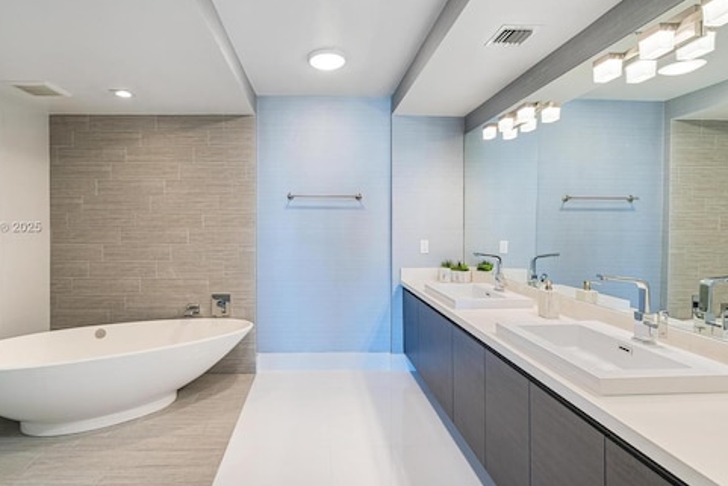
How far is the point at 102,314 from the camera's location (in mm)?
3666

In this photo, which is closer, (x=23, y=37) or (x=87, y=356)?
(x=23, y=37)

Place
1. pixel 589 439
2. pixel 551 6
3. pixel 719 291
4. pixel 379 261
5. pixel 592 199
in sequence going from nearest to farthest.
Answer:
pixel 589 439
pixel 719 291
pixel 551 6
pixel 592 199
pixel 379 261

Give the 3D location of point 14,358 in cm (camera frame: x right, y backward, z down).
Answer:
(-252, -291, 83)

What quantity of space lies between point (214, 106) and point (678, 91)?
308 cm

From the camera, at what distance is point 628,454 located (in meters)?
1.18

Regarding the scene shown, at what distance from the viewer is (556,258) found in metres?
2.69

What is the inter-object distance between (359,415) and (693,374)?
2.11 metres

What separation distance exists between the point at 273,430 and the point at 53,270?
251cm

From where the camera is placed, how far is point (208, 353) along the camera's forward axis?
3009 mm

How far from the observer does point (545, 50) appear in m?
2.49

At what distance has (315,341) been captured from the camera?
3.94 metres

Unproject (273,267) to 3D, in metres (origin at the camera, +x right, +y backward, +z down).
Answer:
(-0.85, -3.88, 0.22)

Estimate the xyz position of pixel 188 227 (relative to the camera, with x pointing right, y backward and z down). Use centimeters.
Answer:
(-159, -372, -14)

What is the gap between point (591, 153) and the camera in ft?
7.76

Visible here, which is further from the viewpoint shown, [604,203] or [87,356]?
[87,356]

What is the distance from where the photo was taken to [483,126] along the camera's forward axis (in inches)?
141

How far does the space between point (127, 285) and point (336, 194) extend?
205cm

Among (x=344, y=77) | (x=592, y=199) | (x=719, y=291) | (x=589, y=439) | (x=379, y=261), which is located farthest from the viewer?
(x=379, y=261)

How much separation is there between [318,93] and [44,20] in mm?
2168

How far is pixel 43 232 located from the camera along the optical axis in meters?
3.49

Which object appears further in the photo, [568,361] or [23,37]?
[23,37]

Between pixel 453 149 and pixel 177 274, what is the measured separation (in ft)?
9.12
